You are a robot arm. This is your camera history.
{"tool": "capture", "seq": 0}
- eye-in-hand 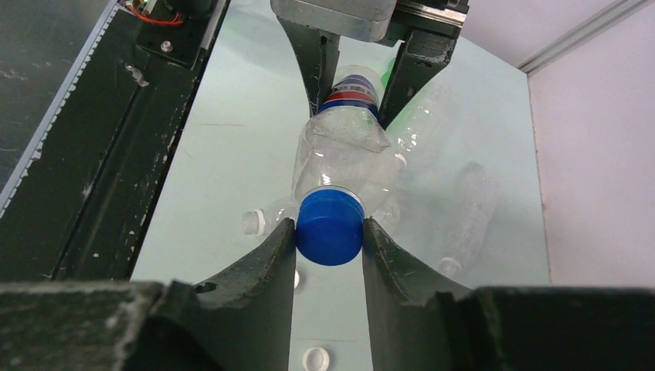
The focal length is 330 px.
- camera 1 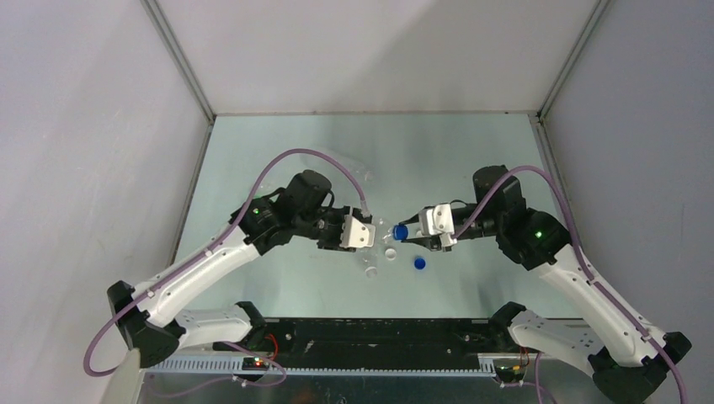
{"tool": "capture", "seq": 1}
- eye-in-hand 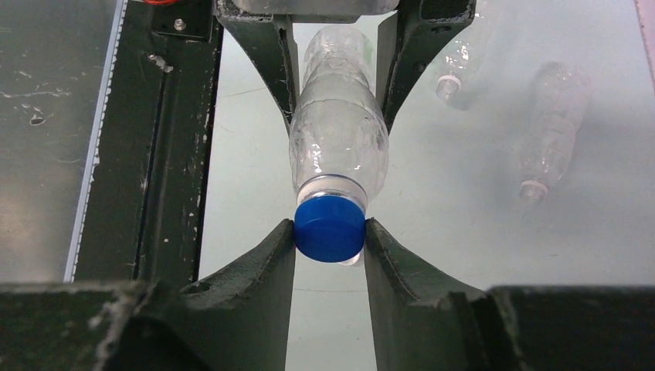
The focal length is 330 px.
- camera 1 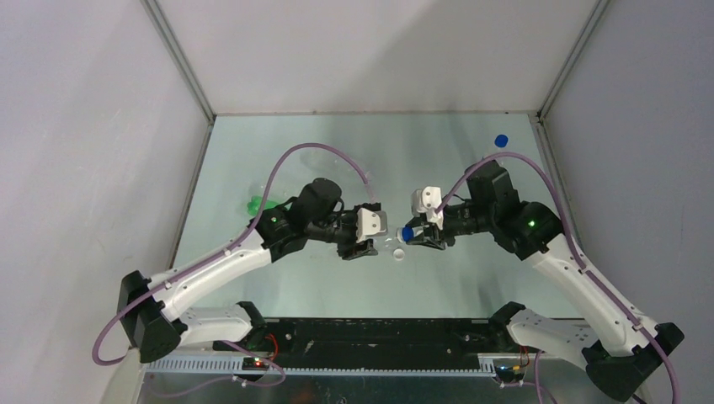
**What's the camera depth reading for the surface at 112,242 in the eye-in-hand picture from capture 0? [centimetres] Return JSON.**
{"estimate_cm": 35.5}

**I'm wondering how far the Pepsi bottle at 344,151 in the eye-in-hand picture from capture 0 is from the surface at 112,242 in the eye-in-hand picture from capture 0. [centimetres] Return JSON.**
{"estimate_cm": 31.1}

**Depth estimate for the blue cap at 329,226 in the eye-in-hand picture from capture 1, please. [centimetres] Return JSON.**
{"estimate_cm": 13.0}

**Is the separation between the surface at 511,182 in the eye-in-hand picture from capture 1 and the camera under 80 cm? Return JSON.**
{"estimate": true}

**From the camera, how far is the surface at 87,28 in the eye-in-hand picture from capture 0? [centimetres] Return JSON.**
{"estimate_cm": 40.8}

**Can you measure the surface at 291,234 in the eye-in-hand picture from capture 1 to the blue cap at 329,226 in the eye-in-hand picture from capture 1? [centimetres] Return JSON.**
{"estimate_cm": 1.6}

